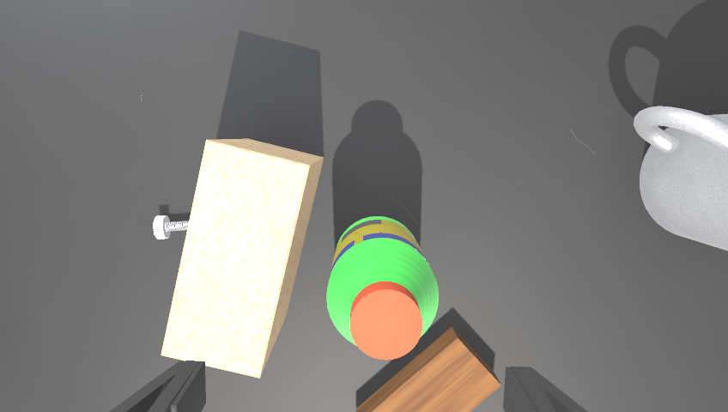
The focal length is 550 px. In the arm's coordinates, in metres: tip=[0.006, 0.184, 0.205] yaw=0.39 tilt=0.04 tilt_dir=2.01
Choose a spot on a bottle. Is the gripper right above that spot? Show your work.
Bottle: pixel (381, 288)
Going straight down, the gripper lands at: (359, 219)
Gap right in the picture ≈ 0.009 m
Gap up in the picture ≈ -0.010 m
Picture right, in the arm's axes = (cos(yaw), sin(yaw)) = (cos(0.39), sin(0.39)) = (0.925, 0.380)
Picture up, in the arm's axes = (-sin(yaw), cos(yaw)) = (-0.380, 0.925)
Move = gap right × picture right + gap up × picture up = 0.009 × (0.925, 0.380) + (-0.010) × (-0.380, 0.925) = (0.012, -0.006) m
New position = tip + move = (0.006, 0.184) + (0.012, -0.006) = (0.018, 0.178) m
Distance to move = √(0.012² + (-0.006)²) = 0.013 m
Lined up (within 0.02 m)? 0.013 < 0.02, so yes
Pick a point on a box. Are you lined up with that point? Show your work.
Box: pixel (240, 253)
Going straight down, the gripper lands at: (359, 219)
Gap right in the picture ≈ -0.054 m
Gap up in the picture ≈ -0.003 m
Picture right, in the arm's axes = (cos(yaw), sin(yaw)) = (cos(0.39), sin(0.39)) = (0.925, 0.380)
Picture up, in the arm's axes = (-sin(yaw), cos(yaw)) = (-0.380, 0.925)
Move = gap right × picture right + gap up × picture up = -0.054 × (0.925, 0.380) + (-0.003) × (-0.380, 0.925) = (-0.049, -0.023) m
New position = tip + move = (0.006, 0.184) + (-0.049, -0.023) = (-0.043, 0.161) m
Distance to move = √((-0.049)² + (-0.023)²) = 0.054 m
Lined up (within 0.02 m)? 0.054 ≥ 0.02, so no
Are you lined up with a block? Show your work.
Block: pixel (437, 380)
Going straight down, the gripper lands at: (359, 219)
Gap right in the picture ≈ 0.050 m
Gap up in the picture ≈ -0.096 m
Picture right, in the arm's axes = (cos(yaw), sin(yaw)) = (cos(0.39), sin(0.39)) = (0.925, 0.380)
Picture up, in the arm's axes = (-sin(yaw), cos(yaw)) = (-0.380, 0.925)
Move = gap right × picture right + gap up × picture up = 0.050 × (0.925, 0.380) + (-0.096) × (-0.380, 0.925) = (0.083, -0.070) m
New position = tip + move = (0.006, 0.184) + (0.083, -0.070) = (0.089, 0.114) m
Distance to move = √(0.083² + (-0.070)²) = 0.109 m
Lined up (within 0.02 m)? 0.109 ≥ 0.02, so no
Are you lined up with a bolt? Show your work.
Bolt: pixel (166, 227)
Going straight down, the gripper lands at: (359, 219)
Gap right in the picture ≈ -0.118 m
Gap up in the picture ≈ -0.006 m
Picture right, in the arm's axes = (cos(yaw), sin(yaw)) = (cos(0.39), sin(0.39)) = (0.925, 0.380)
Picture up, in the arm's axes = (-sin(yaw), cos(yaw)) = (-0.380, 0.925)
Move = gap right × picture right + gap up × picture up = -0.118 × (0.925, 0.380) + (-0.006) × (-0.380, 0.925) = (-0.107, -0.050) m
New position = tip + move = (0.006, 0.184) + (-0.107, -0.050) = (-0.101, 0.134) m
Distance to move = √((-0.107)² + (-0.050)²) = 0.118 m
Lined up (within 0.02 m)? 0.118 ≥ 0.02, so no
